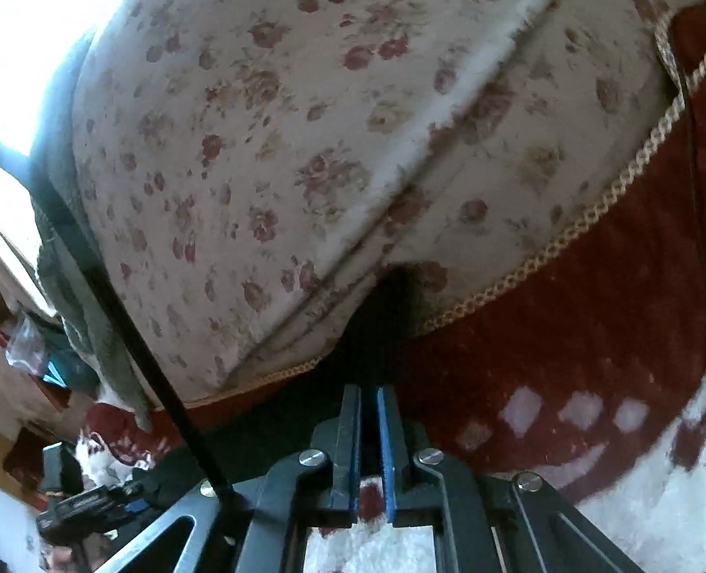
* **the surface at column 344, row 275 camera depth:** 9.1 in
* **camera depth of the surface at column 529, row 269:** 6.7 in
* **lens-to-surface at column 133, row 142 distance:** 11.2 in
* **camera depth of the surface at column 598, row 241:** 5.2 in
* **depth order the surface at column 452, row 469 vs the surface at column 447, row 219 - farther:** the surface at column 447, row 219
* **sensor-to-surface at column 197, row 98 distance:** 9.6 in
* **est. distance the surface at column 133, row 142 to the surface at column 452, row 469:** 16.7 in
